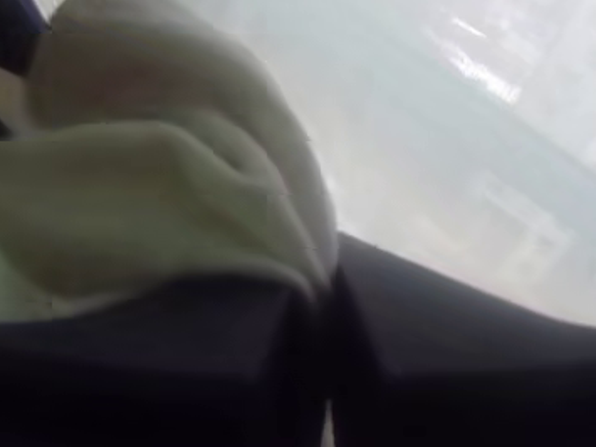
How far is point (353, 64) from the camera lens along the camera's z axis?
0.696m

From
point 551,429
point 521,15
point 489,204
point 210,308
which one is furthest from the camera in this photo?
point 489,204

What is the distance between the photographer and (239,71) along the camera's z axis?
0.087m

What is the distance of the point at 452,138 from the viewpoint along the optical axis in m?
0.665

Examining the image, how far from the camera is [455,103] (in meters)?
0.642

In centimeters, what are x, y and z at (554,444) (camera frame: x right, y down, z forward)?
(2.0, 1.9, 4.1)

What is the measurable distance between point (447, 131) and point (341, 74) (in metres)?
0.154

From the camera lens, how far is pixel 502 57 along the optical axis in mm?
588

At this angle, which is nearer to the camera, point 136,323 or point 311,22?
point 136,323

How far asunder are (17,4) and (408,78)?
1.855 feet

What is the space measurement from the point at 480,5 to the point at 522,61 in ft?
0.254

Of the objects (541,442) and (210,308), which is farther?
(210,308)

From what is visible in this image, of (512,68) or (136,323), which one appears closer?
(136,323)

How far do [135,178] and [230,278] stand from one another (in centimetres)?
2.0

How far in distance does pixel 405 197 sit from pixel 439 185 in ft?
0.167

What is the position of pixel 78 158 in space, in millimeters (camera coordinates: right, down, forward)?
(-33, -9, 83)

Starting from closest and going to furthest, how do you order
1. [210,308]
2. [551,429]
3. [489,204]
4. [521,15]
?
[551,429] < [210,308] < [521,15] < [489,204]

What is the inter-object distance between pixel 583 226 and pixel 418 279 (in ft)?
2.075

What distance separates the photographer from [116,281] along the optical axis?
8.0 centimetres

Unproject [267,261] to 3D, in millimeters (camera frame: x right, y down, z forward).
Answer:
(-4, 5, 79)

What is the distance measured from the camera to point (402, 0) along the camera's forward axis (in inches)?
24.60

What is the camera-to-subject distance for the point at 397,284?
6.7cm

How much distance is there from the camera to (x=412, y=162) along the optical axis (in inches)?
27.89
